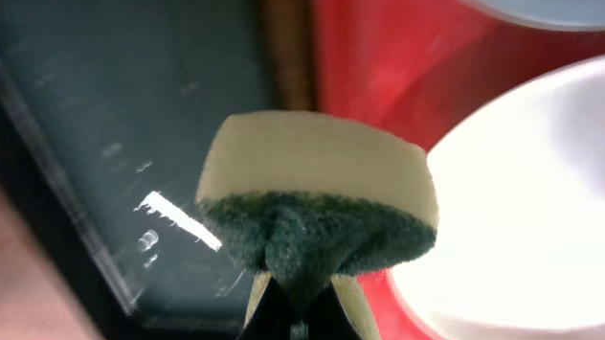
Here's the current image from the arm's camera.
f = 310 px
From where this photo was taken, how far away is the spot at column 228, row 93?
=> 16.8 centimetres.
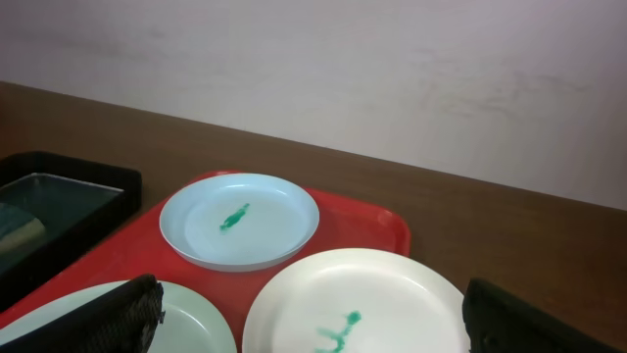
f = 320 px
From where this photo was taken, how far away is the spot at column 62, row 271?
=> 30.2 centimetres.
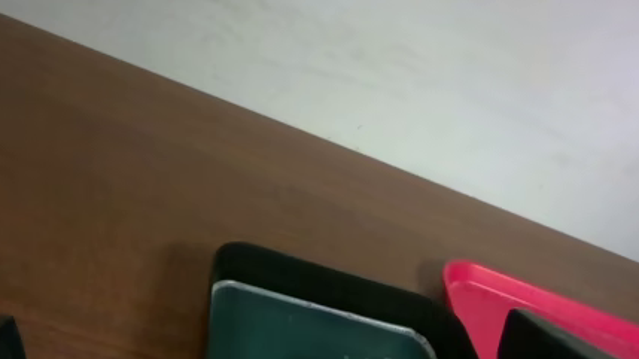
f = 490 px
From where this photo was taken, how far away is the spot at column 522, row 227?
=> 68.5 centimetres.
